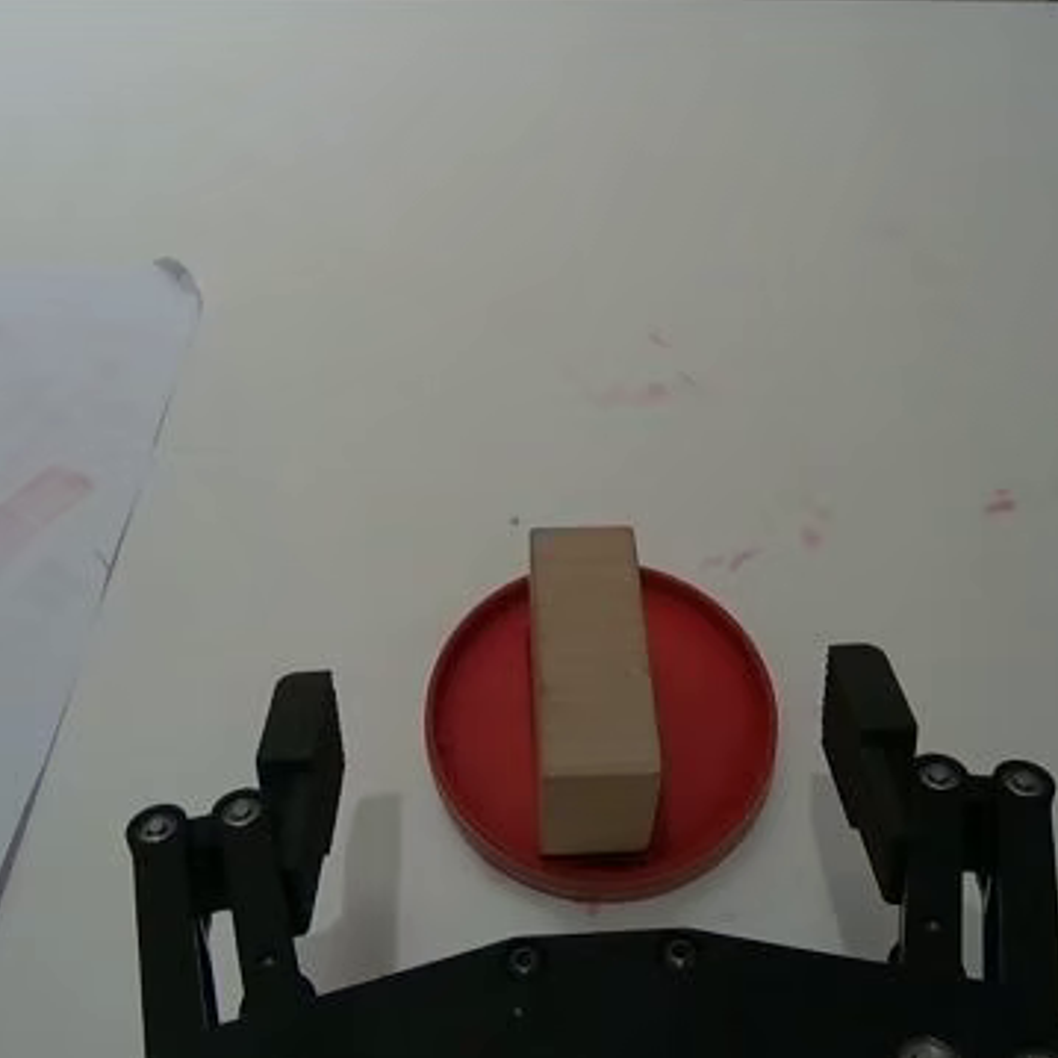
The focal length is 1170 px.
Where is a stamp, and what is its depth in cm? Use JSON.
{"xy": [596, 685], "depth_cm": 18.6}
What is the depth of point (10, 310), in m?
0.299
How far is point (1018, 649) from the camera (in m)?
0.230
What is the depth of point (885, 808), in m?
0.150
